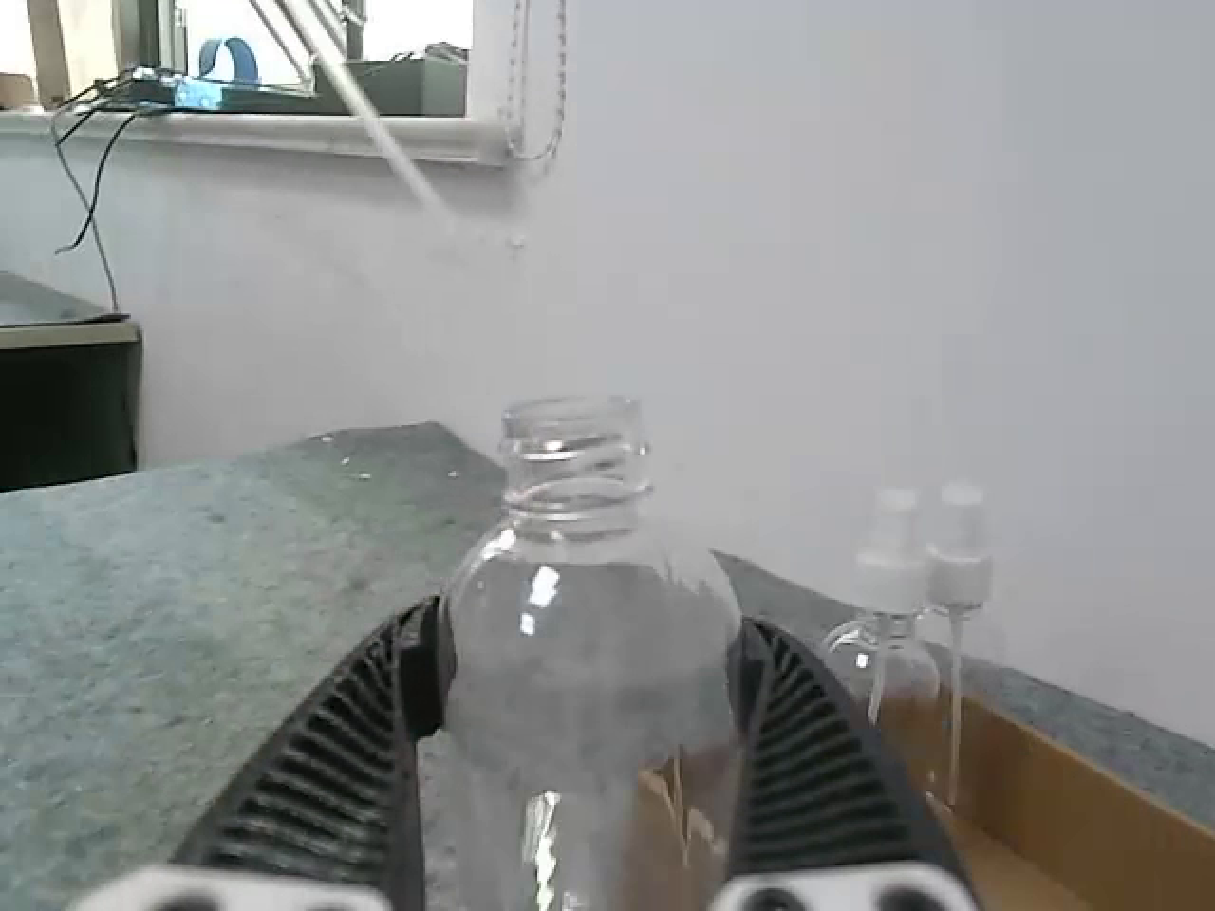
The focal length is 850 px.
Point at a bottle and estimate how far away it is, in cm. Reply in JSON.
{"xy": [589, 631], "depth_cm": 11.2}
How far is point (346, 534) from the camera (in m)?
0.64
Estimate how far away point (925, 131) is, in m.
0.49
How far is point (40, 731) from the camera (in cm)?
40.1
